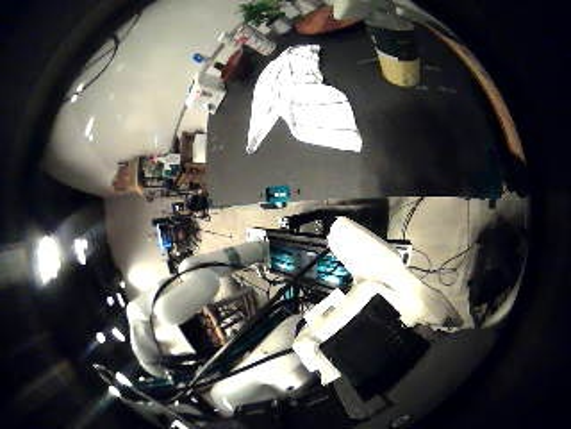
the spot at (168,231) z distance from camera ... 137in
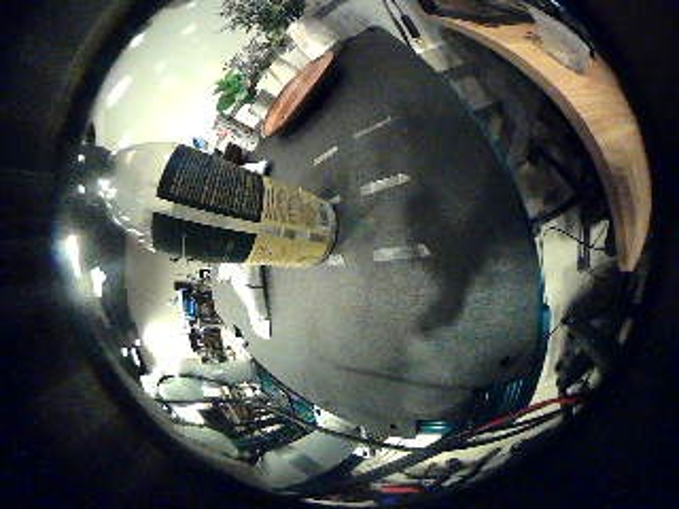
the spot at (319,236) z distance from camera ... 6in
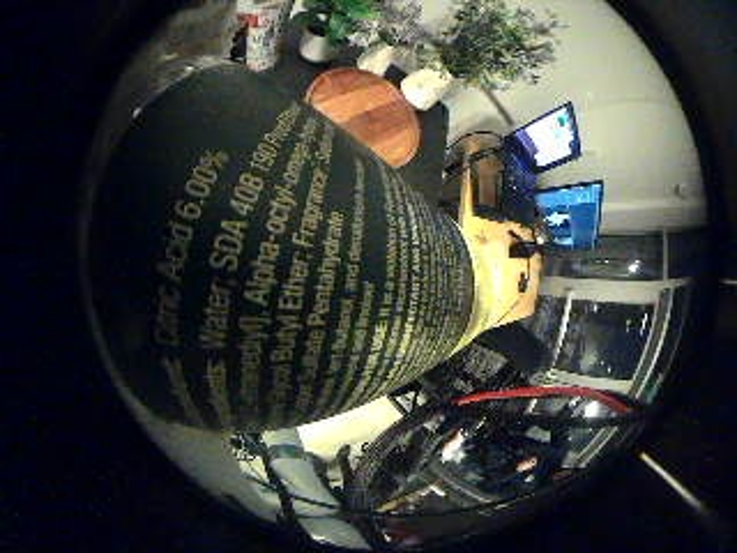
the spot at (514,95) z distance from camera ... 16in
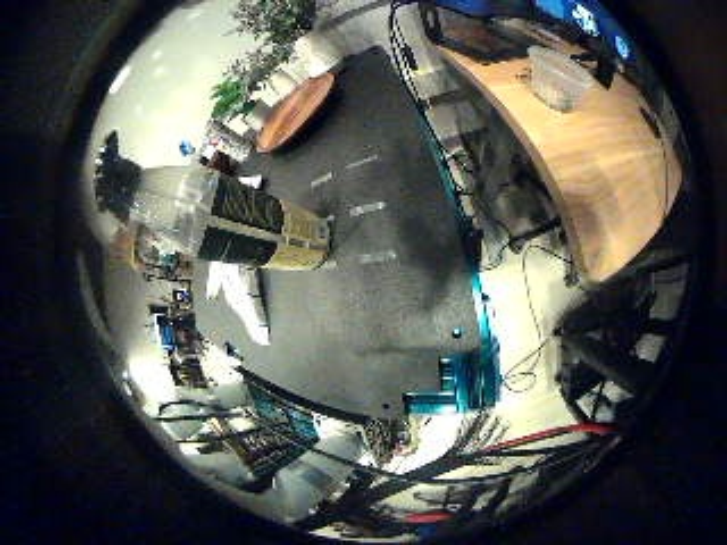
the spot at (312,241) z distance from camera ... 7in
